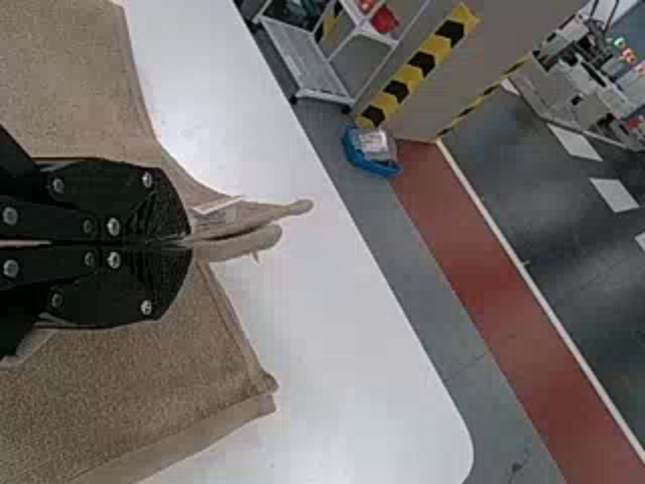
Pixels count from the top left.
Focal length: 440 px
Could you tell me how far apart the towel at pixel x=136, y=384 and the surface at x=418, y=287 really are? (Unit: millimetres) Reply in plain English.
distance from the towel at pixel x=136, y=384 to the surface at x=418, y=287 is roughly 1808 millimetres

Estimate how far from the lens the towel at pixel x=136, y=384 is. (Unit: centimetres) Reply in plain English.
The range from the camera to the towel at pixel x=136, y=384 is 27.8 centimetres.

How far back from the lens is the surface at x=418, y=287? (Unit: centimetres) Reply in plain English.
The surface at x=418, y=287 sits 199.4 centimetres from the camera.

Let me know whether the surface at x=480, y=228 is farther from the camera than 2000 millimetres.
Yes

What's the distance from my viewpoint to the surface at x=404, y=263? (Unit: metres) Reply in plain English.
The range from the camera to the surface at x=404, y=263 is 2.026 metres.

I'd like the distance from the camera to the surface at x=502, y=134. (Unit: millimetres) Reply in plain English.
In this image, the depth of the surface at x=502, y=134 is roughly 4241 millimetres.

